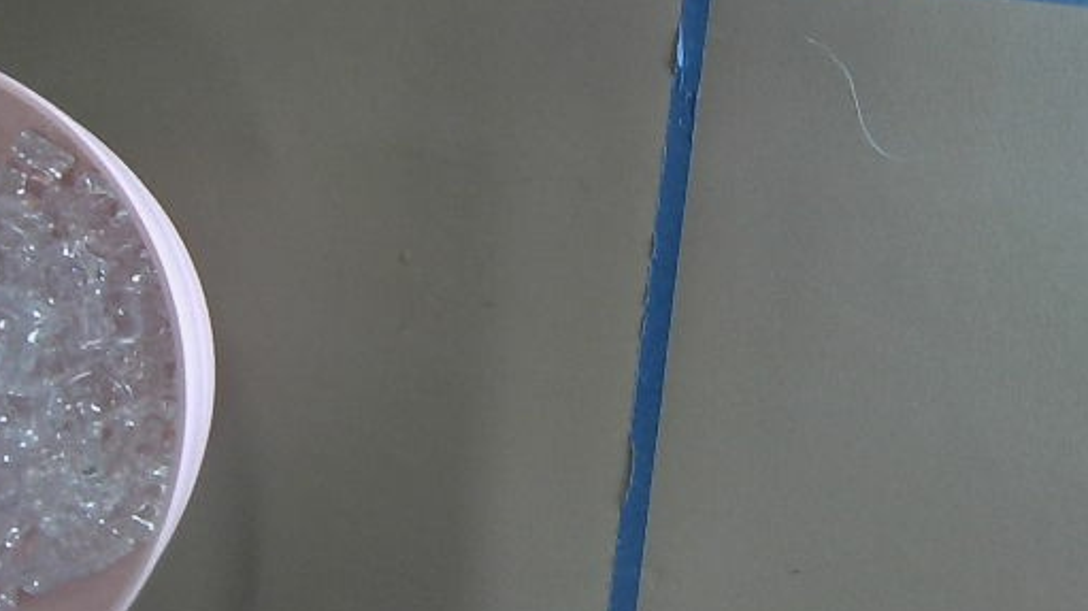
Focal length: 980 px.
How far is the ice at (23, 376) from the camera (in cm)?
33.2
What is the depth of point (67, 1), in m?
0.371
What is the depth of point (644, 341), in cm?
36.1
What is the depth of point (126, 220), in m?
0.329
